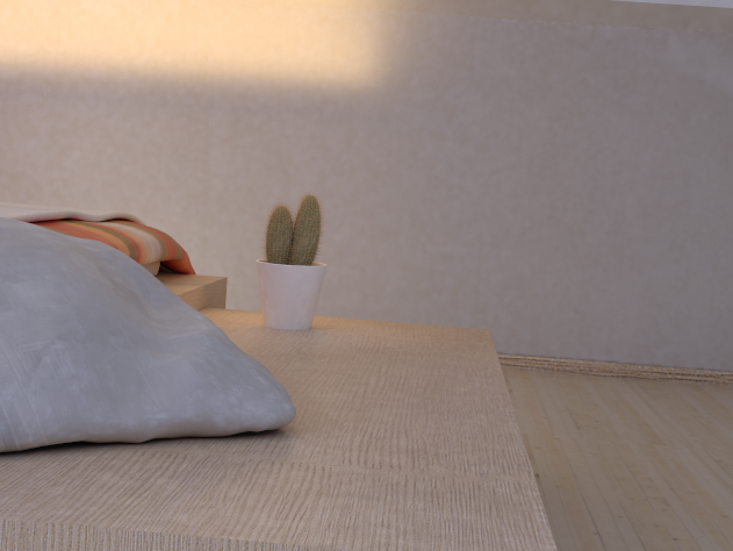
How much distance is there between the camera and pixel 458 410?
1390 mm

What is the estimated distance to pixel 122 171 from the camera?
3.76 meters

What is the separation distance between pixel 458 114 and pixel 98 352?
106 inches

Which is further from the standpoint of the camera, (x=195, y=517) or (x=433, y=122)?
(x=433, y=122)

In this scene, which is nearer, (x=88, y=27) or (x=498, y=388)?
(x=498, y=388)

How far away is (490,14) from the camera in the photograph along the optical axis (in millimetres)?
3603

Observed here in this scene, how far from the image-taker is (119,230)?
84.0 inches

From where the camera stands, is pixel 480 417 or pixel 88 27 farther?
pixel 88 27

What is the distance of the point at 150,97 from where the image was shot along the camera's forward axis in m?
3.73

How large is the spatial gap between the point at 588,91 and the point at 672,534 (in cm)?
205

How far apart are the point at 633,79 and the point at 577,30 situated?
0.26 metres

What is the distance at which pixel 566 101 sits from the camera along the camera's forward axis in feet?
11.9

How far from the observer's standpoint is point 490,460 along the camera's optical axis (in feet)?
3.72

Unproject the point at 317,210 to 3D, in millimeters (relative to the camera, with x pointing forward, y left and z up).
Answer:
(2098, 99, 131)

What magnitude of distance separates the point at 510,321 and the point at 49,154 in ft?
5.83

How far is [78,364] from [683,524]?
1323 mm

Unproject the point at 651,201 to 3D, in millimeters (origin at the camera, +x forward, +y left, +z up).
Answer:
(3615, -1009, 261)

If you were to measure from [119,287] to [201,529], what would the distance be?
505 millimetres

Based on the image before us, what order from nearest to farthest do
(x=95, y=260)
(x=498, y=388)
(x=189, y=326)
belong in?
(x=189, y=326), (x=95, y=260), (x=498, y=388)

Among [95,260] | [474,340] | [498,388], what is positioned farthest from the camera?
[474,340]

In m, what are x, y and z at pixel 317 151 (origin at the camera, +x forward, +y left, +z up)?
(3.70, 0.17, 0.44)

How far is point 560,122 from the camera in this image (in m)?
3.62

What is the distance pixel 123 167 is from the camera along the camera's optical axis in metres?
3.76
